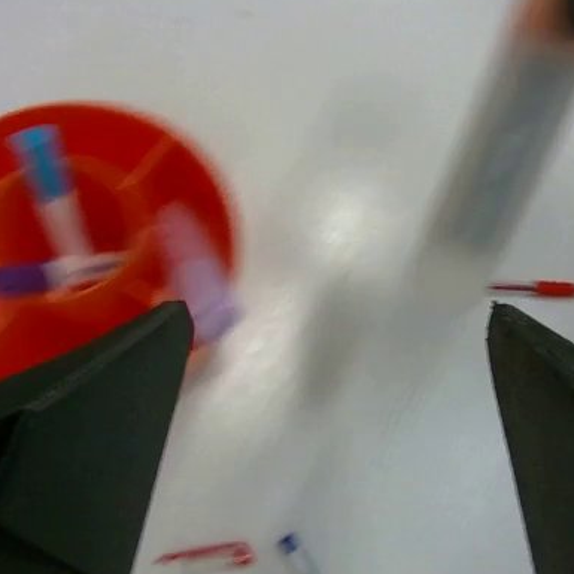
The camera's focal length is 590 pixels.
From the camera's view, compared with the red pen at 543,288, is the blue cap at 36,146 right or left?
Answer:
left
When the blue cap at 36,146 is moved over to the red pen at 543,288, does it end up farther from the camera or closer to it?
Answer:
farther
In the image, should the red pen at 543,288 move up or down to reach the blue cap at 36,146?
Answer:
up
